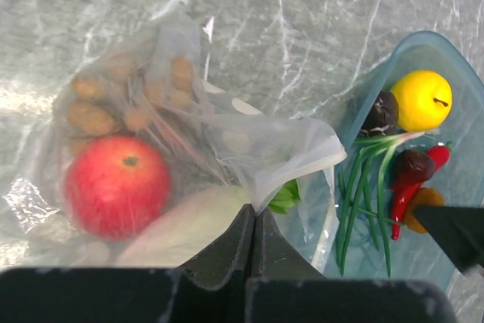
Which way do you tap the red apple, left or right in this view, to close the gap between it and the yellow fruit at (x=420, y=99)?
right
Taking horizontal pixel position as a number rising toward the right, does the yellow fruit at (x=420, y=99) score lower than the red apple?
no
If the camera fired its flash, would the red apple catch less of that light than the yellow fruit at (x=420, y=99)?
no
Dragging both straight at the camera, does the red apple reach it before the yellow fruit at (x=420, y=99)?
yes
